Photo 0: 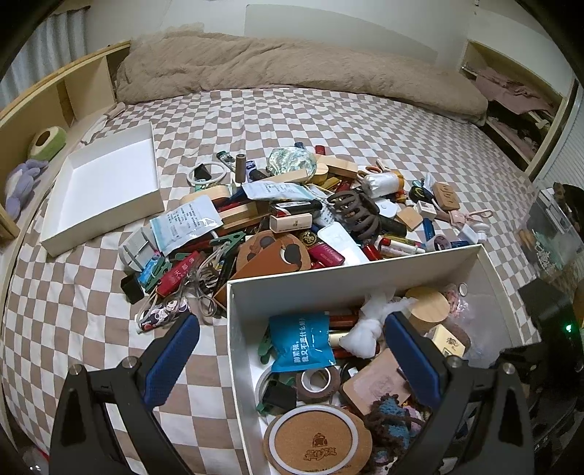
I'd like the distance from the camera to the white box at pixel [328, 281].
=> 19.3 cm
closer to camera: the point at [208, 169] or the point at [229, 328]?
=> The point at [229, 328]
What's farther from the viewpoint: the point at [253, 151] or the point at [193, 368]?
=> The point at [253, 151]
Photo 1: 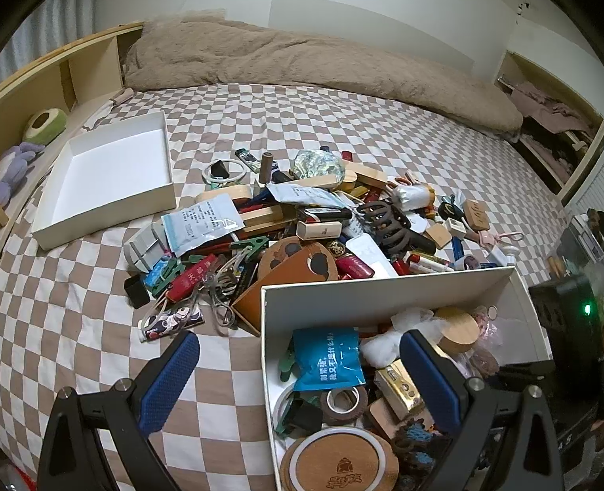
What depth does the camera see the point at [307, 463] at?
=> 14.3 cm
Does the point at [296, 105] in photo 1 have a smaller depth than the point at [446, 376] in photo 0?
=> No
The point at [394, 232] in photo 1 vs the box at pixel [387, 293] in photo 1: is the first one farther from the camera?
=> Yes
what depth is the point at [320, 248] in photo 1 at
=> 30.2 cm
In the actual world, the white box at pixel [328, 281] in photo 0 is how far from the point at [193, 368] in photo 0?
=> 18.4 cm
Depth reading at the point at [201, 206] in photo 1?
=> 30.0 cm
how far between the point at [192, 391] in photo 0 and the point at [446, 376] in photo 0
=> 24.7 cm
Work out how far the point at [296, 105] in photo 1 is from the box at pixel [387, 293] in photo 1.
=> 64.5 cm
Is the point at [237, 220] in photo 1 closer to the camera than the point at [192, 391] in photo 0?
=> No
